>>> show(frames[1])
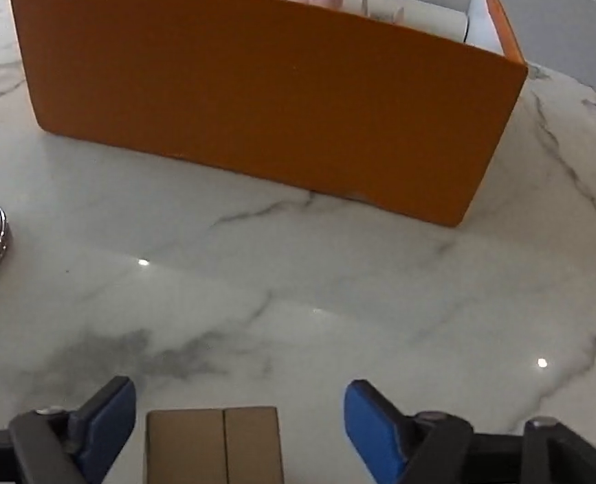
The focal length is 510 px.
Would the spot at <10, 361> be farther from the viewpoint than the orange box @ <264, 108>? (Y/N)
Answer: N.
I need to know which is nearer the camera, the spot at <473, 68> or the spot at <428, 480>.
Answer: The spot at <428, 480>.
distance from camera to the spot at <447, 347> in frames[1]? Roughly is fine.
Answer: 257mm.
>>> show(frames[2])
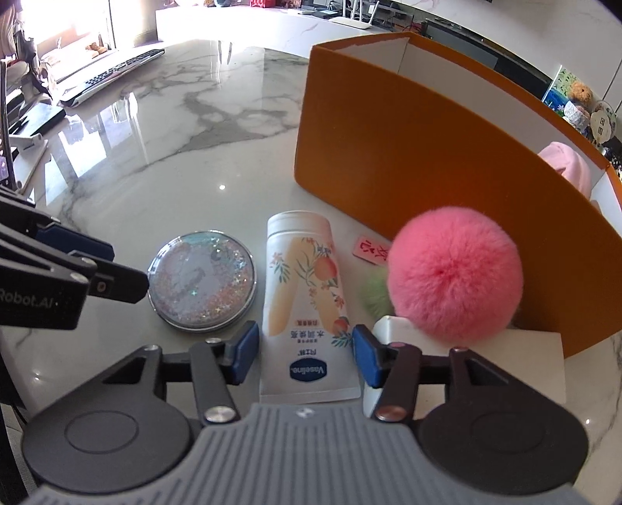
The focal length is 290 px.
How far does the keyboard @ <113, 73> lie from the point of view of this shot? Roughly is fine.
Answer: 334mm.
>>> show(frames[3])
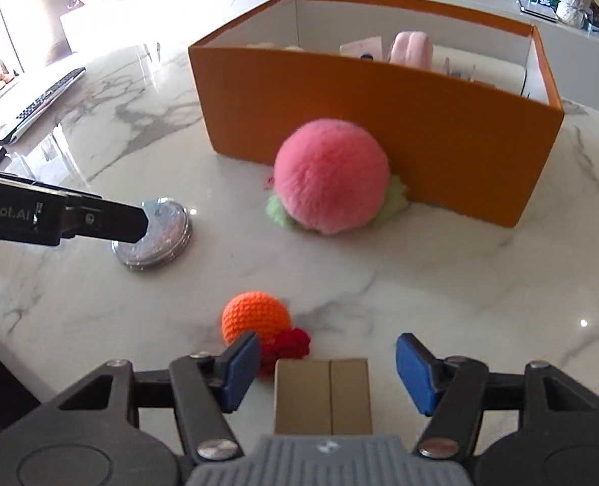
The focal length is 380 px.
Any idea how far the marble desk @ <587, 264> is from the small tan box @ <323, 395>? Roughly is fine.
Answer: 253mm.
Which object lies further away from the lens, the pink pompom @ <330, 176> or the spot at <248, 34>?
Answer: The spot at <248, 34>.
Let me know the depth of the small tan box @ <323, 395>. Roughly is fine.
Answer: 158mm.
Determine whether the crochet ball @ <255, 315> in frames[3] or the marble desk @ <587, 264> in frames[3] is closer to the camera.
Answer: The crochet ball.
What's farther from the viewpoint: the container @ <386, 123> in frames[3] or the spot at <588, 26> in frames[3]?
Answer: The spot at <588, 26> in frames[3].
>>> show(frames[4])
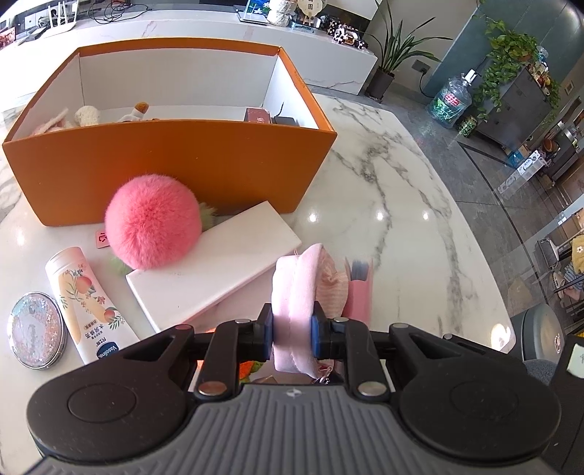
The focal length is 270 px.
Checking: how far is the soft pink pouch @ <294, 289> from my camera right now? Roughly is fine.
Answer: 135mm.
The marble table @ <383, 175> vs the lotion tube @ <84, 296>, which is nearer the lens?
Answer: The lotion tube.
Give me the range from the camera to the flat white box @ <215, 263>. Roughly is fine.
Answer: 220mm.
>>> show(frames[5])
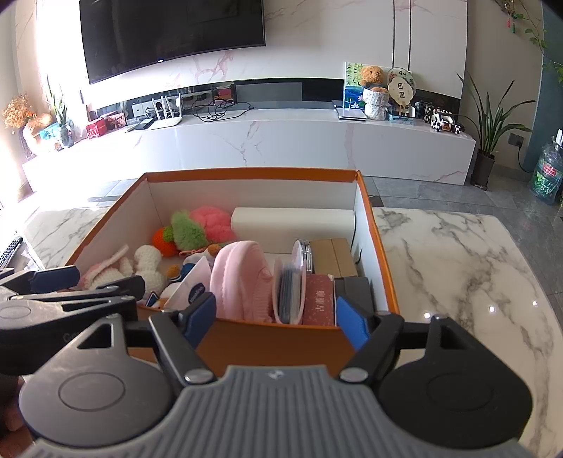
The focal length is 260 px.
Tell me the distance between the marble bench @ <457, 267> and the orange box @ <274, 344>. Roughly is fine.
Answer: 317mm.
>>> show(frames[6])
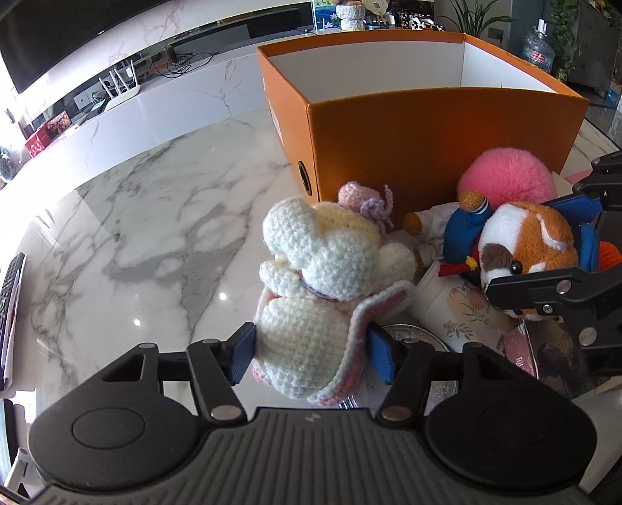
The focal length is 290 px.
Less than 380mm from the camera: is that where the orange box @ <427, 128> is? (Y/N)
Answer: Y.
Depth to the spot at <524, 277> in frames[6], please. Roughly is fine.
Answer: 102mm.
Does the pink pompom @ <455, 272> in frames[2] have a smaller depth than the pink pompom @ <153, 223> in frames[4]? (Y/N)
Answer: Y.
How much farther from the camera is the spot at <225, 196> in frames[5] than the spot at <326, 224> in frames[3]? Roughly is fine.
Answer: 83mm.
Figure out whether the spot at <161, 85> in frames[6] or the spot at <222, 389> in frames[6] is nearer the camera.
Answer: The spot at <222, 389> in frames[6].
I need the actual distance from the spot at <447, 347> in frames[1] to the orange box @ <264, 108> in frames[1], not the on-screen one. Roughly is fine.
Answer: 161mm.
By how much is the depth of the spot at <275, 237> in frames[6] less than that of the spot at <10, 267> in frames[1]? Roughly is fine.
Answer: 123mm.
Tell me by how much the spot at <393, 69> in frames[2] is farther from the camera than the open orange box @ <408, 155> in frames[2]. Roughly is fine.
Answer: 117mm.
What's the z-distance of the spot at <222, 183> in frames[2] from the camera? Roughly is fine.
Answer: 231mm.
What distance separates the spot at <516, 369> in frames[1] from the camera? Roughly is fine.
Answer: 252mm.
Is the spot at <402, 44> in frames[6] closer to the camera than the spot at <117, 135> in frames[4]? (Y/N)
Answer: N.
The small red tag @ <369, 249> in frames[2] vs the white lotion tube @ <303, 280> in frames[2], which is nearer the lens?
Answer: The white lotion tube.
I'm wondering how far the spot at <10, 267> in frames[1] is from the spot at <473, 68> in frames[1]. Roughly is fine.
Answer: 263mm.
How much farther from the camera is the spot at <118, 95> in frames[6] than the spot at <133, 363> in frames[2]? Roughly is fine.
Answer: 972mm.
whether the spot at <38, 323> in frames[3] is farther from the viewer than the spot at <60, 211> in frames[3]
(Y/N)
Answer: Y.
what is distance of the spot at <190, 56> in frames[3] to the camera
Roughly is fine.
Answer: 285mm.
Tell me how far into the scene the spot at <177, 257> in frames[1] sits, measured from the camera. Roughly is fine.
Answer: 272mm.
